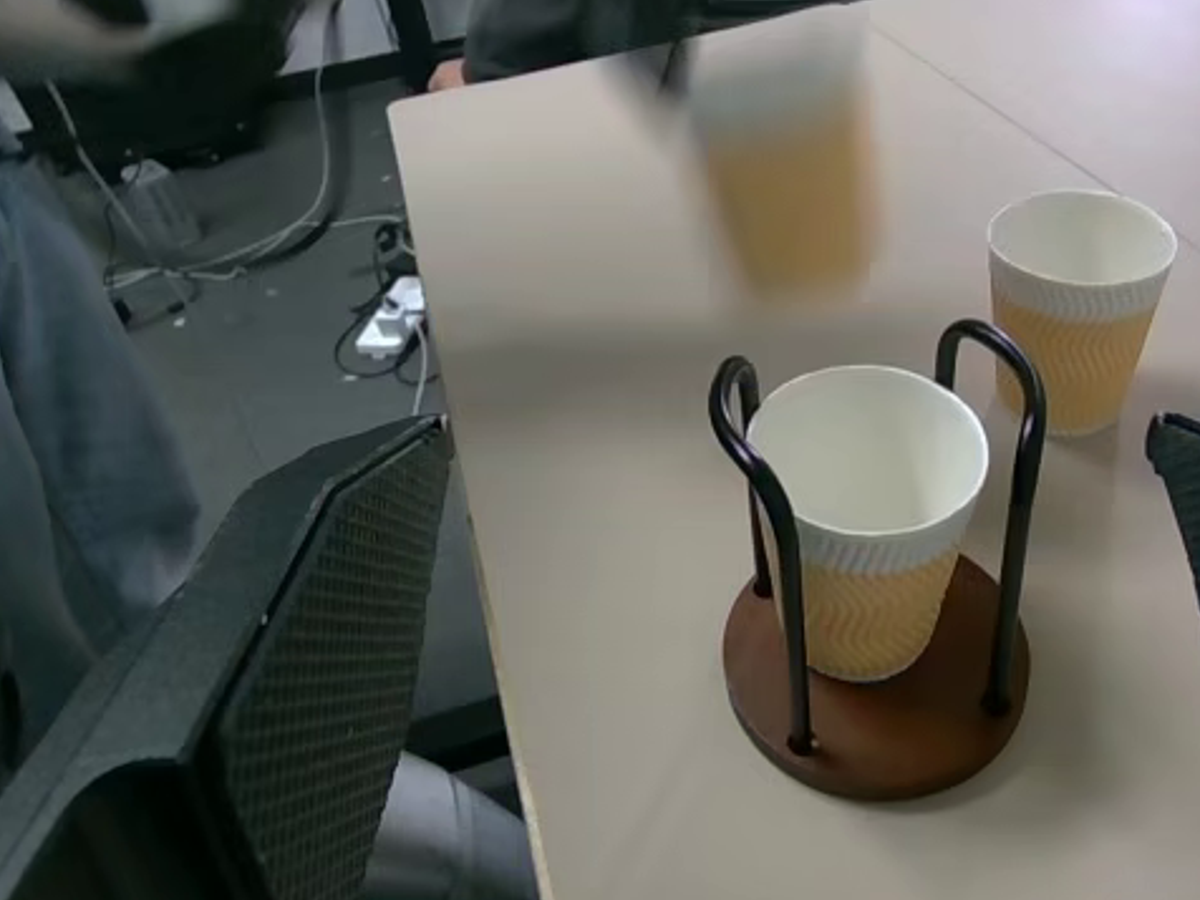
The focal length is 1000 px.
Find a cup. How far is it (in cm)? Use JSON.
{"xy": [1087, 298], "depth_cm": 37.1}
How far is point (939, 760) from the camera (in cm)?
30.4
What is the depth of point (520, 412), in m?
0.466
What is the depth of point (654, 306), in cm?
52.2
